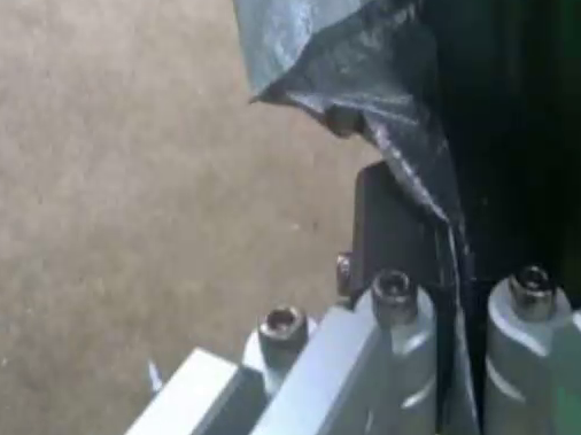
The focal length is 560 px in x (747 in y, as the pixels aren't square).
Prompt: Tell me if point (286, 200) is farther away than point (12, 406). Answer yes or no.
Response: Yes

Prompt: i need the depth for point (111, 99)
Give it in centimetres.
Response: Estimated at 57 cm.

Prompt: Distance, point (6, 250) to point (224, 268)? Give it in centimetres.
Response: Straight line: 16 cm.

